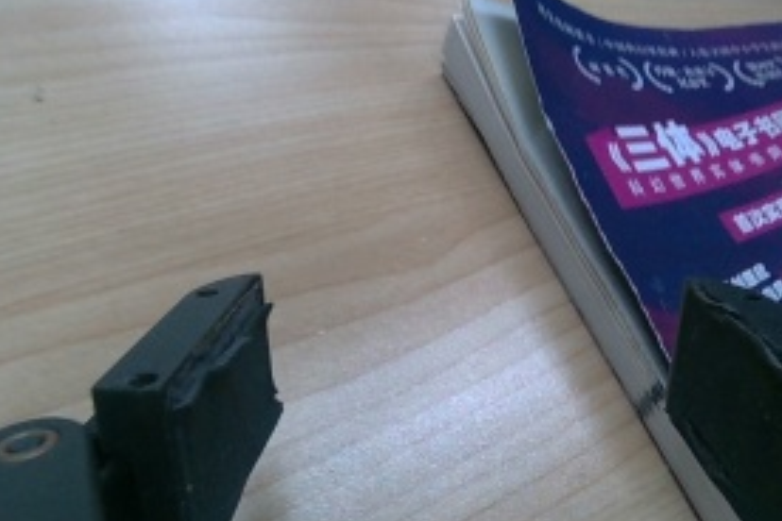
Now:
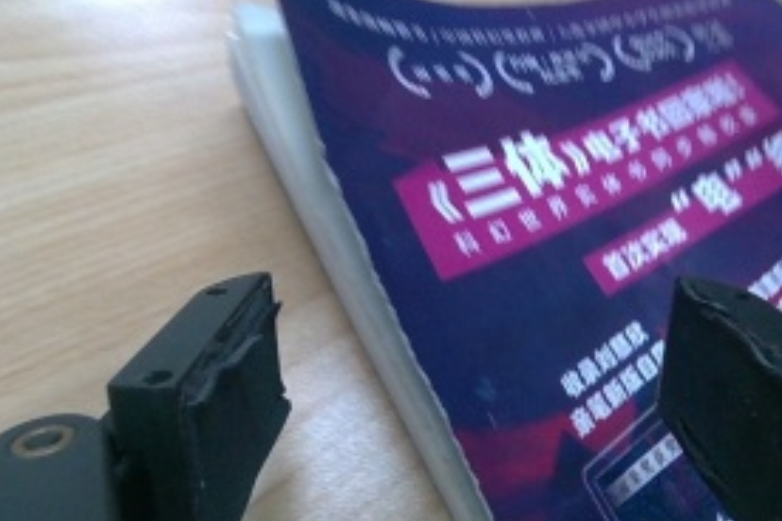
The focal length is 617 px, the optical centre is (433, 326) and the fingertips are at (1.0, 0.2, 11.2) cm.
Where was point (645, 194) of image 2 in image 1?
[763, 175]
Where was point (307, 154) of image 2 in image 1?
[524, 105]
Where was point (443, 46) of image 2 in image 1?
[607, 51]
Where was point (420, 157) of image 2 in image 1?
[600, 123]
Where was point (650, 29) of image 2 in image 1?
[763, 58]
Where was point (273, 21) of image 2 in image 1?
[495, 7]
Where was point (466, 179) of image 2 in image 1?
[631, 145]
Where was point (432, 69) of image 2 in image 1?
[601, 65]
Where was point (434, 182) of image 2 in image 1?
[611, 142]
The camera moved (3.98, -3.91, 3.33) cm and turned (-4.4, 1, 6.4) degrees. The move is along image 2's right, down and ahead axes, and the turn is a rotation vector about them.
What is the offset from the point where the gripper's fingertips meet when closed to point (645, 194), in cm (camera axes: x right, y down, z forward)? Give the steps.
In image 1: (763, 175)
Lens distortion: small
Corrected for the turn = (763, 175) rotated by (4.4, -1, -6.4) degrees = (735, 89)
Shift in y = 89 - 194 = -105 px
Pixels from centre = 89 - 326 = -237 px
Depth = (focal length * move down - pixels from centre * move ahead) / shift = (617 * (-3.91) - (-237) * 3.33) / (-105) = (-2412.47 - (-789.21)) / (-105) = -1623.26 / (-105) = 15.5 cm
Right of the camera = (x - centre x) * depth / focal length = (645 - 433) * 15.5 / 617 = 5.3 cm
Down from the camera = (y - centre y) * depth / focal length = (194 - 326) * 15.5 / 617 = -3.3 cm
From the fingertips = (right, down, depth) - fingertips = (5.3, -3.3, 15.5) - (1.0, 0.2, 11.2) = (4.3, -3.5, 4.3) cm
Between the fingers? no
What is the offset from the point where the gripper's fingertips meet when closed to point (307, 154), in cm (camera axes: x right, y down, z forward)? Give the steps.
In image 1: (524, 105)
Lens distortion: small
Corrected for the turn = (524, 105) rotated by (4.4, -1, -6.4) degrees = (487, 42)
Shift in x = 487 - 307 = 180 px
Pixels from centre = 487 - 433 = 54 px
Depth = (focal length * move right - pixels from centre * move ahead) / shift = (617 * 3.98 - 54 * 3.33) / 180 = (2455.66 - 179.82) / 180 = 2275.84 / 180 = 12.6 cm
Right of the camera = (x - centre x) * depth / focal length = (307 - 433) * 12.6 / 617 = -2.6 cm
Down from the camera = (y - centre y) * depth / focal length = (154 - 326) * 12.6 / 617 = -3.5 cm
From the fingertips = (right, down, depth) - fingertips = (-2.6, -3.5, 12.6) - (1.0, 0.2, 11.2) = (-3.6, -3.7, 1.4) cm
Between the fingers? no
